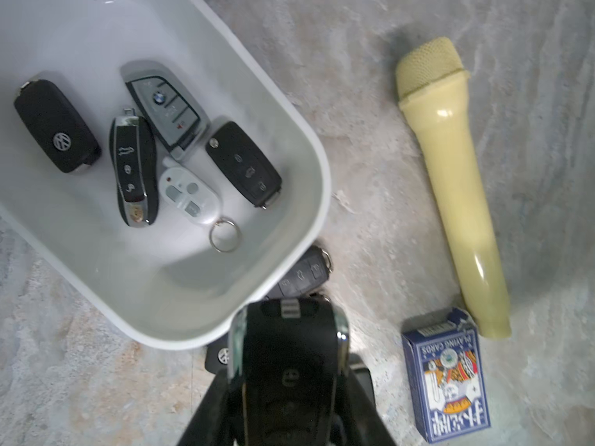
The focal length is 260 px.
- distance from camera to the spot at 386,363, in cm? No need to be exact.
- About 25 cm.
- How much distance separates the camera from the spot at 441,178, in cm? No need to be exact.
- Its depth is about 22 cm.
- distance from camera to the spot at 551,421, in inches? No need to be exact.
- It's roughly 11 in from the lens.
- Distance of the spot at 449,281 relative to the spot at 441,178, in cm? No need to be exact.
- Best guess: 9 cm.
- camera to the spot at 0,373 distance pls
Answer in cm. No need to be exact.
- 20 cm, roughly.
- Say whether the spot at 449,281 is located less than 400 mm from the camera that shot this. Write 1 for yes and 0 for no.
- 1
